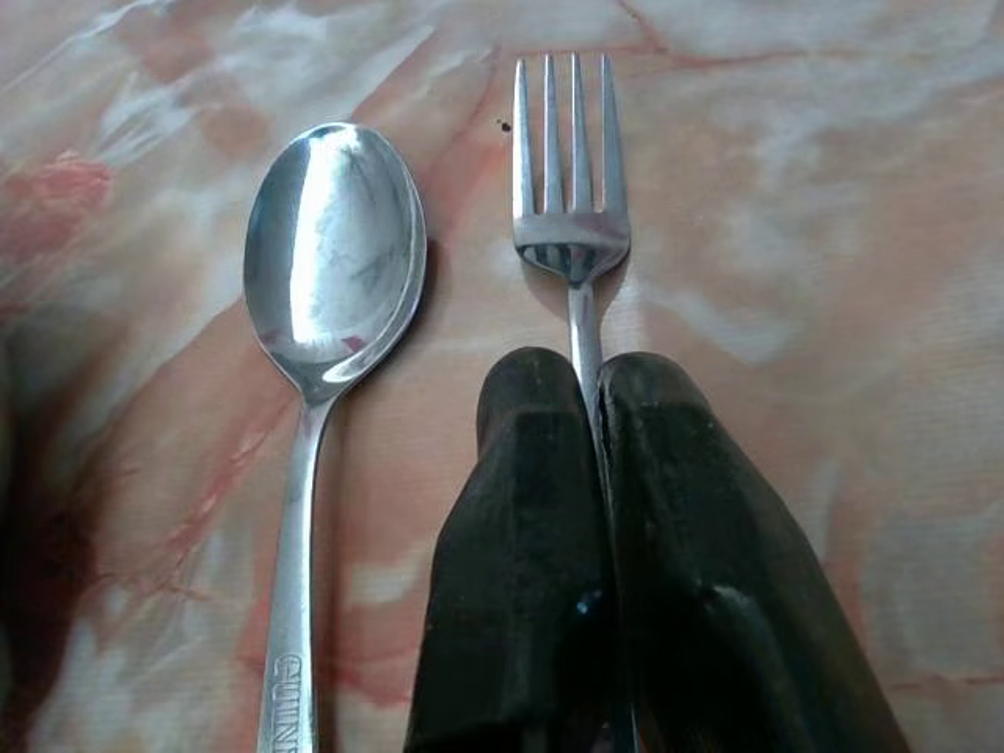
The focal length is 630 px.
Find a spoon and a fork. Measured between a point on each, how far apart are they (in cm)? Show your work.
Spoon: pixel (336, 226), depth ~ 11.8 cm
Fork: pixel (581, 242), depth ~ 11.8 cm
Offset in the image plane ~ 4.6 cm
Depth offset = 11.8 - 11.8 = 0.0 cm
Total distance = sqrt(offset in the image plane**2 + depth offset**2) = sqrt(4.6**2 + 0.0**2) = 4.6 cm
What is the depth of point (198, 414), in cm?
12.7
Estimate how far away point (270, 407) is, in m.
0.123
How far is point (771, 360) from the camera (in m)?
0.104
